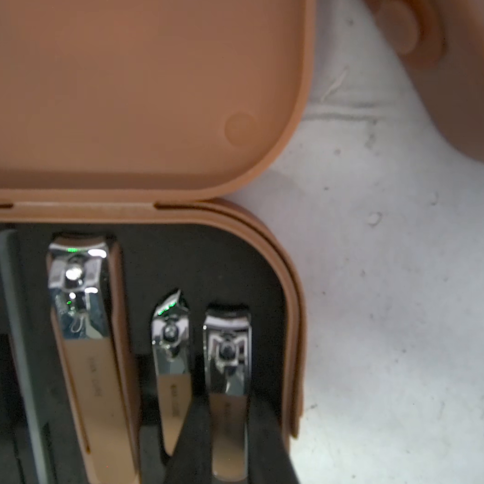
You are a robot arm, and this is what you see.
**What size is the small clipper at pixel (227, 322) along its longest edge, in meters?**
0.052 m.

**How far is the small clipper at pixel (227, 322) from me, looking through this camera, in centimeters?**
8.5 cm.

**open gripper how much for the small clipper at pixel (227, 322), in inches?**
0.4 in.

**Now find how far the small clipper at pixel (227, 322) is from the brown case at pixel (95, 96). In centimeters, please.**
6.5 cm.

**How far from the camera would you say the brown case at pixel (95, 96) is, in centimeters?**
7.9 cm.

